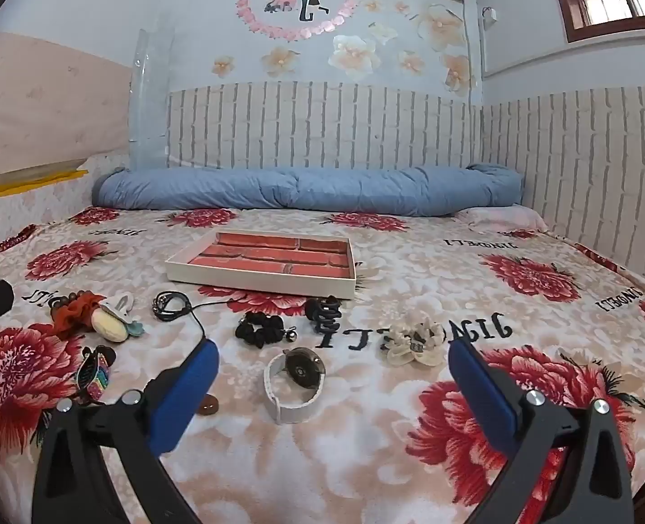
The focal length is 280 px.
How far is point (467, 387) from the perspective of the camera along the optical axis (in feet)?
0.28

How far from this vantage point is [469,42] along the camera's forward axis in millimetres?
1112

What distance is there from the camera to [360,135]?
1.36 meters

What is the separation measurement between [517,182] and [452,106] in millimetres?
635

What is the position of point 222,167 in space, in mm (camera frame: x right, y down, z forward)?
(-547, -512, 1389)

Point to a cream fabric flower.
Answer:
(414, 342)

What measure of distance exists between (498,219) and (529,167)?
371 mm

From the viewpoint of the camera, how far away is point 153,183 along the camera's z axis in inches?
39.51

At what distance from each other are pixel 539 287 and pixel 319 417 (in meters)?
0.54

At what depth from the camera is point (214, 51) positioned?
113.6cm

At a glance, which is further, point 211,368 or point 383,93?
point 383,93

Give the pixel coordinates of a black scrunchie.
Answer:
(261, 327)

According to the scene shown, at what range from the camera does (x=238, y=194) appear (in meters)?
1.02

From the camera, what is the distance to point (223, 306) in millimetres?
392

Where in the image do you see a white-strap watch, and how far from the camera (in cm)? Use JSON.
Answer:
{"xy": [293, 383], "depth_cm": 25.2}

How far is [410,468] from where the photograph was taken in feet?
0.52

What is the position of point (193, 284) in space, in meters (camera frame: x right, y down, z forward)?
(-0.222, 0.040, 0.443)

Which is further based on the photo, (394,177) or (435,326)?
(394,177)

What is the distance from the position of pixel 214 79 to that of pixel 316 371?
1.57 m

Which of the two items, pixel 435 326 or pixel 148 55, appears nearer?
pixel 435 326
